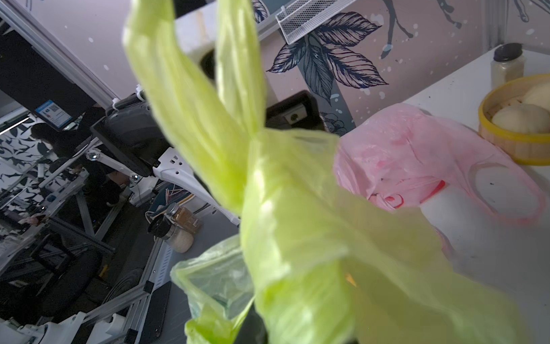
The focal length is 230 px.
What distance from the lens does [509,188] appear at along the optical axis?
36.5 centimetres

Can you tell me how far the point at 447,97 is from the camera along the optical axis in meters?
0.561

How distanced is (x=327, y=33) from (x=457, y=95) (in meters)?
0.375

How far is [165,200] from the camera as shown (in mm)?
922

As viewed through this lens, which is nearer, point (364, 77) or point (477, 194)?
point (477, 194)

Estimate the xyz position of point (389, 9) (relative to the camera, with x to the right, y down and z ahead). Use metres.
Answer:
(0.310, -0.408, 0.567)

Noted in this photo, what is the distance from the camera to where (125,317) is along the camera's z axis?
0.732 metres

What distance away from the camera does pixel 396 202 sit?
1.479 ft

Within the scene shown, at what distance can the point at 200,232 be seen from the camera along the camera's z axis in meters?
0.795

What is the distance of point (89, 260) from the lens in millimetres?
1533

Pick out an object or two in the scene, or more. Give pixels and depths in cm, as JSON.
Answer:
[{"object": "yellow steamer", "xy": [540, 150], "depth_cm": 34.0}, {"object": "pink bag", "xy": [404, 155], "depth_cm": 51.0}]

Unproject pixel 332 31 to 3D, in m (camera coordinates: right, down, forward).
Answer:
(0.161, -0.359, 0.592)

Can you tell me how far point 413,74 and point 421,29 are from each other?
119 millimetres

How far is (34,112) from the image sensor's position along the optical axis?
70.0 centimetres

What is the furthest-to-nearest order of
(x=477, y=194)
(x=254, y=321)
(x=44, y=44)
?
(x=44, y=44) → (x=477, y=194) → (x=254, y=321)

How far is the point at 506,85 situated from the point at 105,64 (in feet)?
3.052

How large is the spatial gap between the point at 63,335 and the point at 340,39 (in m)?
1.174

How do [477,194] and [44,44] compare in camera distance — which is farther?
[44,44]
